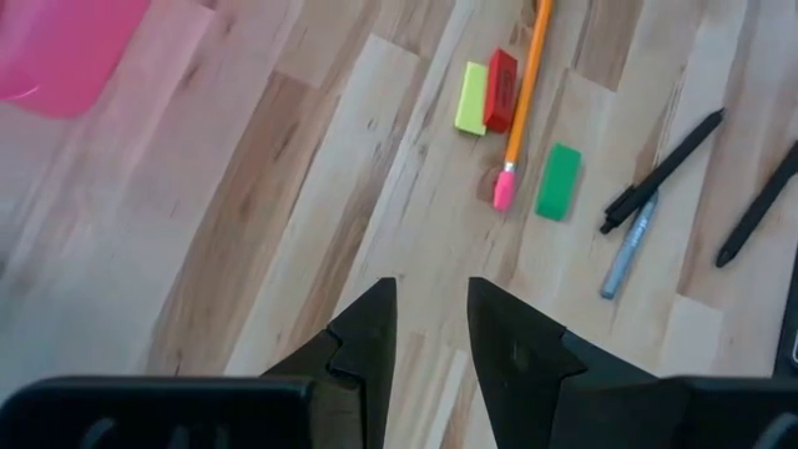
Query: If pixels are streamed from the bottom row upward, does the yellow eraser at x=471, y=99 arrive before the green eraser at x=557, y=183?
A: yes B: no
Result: B
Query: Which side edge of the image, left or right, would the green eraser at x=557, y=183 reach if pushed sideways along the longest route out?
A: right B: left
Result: B
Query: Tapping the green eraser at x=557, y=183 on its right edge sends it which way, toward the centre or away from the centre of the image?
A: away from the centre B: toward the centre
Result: B
